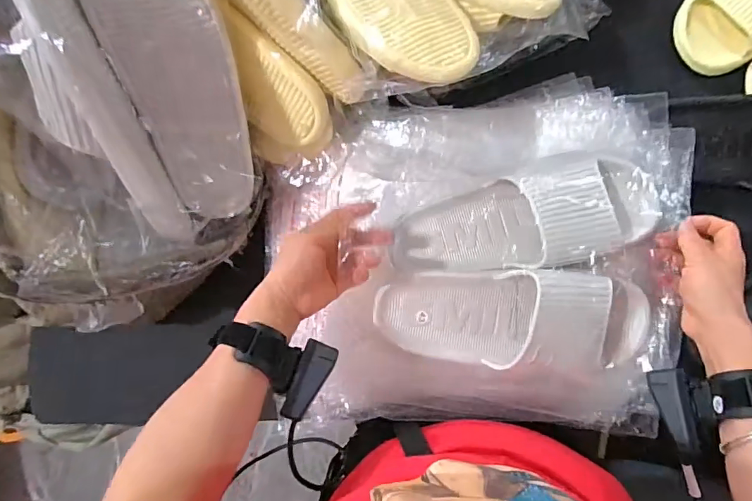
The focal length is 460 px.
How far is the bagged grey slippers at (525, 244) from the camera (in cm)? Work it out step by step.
Endpoints: (405, 350), (607, 157)
Physical span: about 28.0 cm
Span in the image = sqrt((607 - 405)^2 + (350 - 157)^2) = 279 px
Depth = focal length * physical span / span in the image = 460 * 28.0 / 279 = 46.2 cm
